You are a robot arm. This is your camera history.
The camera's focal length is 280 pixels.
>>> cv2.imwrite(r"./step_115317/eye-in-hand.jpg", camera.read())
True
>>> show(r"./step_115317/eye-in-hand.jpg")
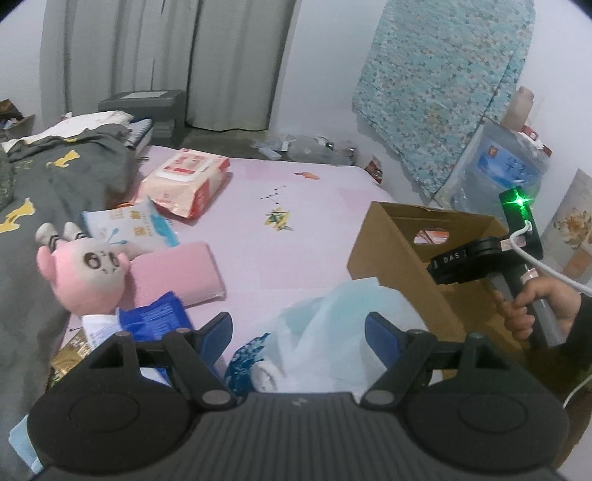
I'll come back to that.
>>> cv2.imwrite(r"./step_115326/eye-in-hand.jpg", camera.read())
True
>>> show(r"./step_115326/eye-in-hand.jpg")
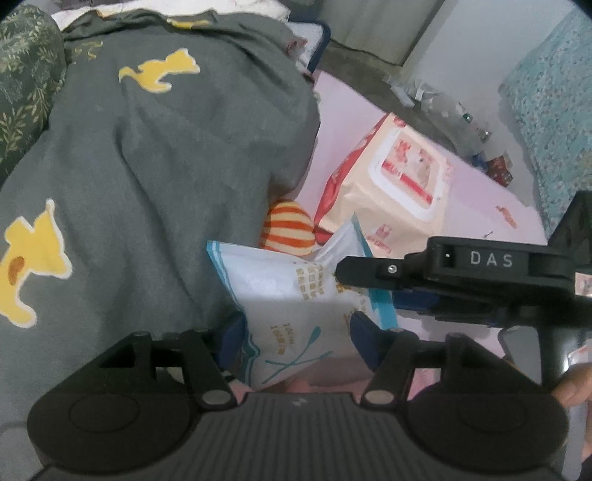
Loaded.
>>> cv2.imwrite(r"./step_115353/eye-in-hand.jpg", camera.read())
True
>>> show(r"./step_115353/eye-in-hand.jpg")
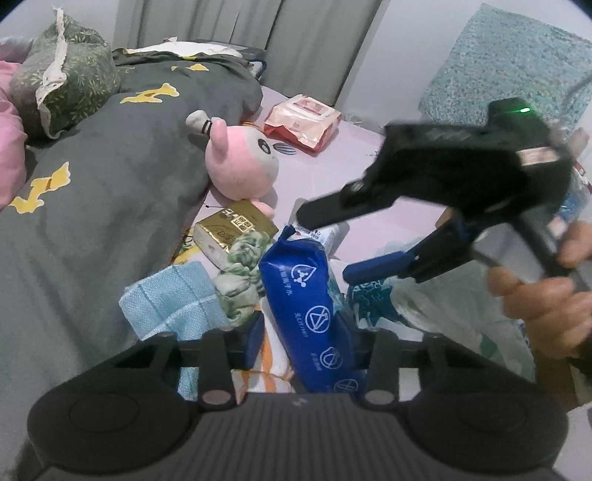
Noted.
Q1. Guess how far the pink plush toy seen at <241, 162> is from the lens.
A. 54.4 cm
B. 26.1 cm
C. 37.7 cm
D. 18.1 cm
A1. B

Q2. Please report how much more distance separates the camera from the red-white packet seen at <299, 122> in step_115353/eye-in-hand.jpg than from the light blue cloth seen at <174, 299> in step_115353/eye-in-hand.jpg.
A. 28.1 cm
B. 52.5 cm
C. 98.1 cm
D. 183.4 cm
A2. A

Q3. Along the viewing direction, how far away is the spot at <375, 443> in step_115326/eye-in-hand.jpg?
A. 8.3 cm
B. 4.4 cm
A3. B

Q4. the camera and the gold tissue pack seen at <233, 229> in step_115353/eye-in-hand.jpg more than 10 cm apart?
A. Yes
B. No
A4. A

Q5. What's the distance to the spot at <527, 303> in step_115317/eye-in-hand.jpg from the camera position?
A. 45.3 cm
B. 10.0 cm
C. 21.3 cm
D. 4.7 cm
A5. C

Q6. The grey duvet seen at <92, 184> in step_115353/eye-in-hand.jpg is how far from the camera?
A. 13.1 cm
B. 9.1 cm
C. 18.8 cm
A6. C

